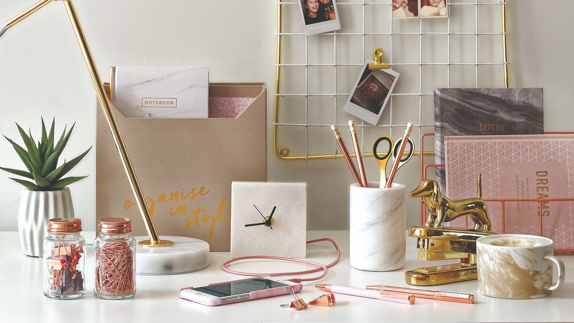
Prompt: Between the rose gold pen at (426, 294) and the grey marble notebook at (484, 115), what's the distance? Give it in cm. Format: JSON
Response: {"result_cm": 38.3}

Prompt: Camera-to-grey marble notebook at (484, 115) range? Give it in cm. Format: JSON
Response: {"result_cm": 115.9}

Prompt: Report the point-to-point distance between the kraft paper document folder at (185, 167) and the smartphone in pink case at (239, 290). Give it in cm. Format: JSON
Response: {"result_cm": 27.0}

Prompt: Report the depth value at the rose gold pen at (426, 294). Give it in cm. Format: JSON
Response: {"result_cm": 87.7}

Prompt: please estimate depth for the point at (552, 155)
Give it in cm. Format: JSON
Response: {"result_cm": 109.0}

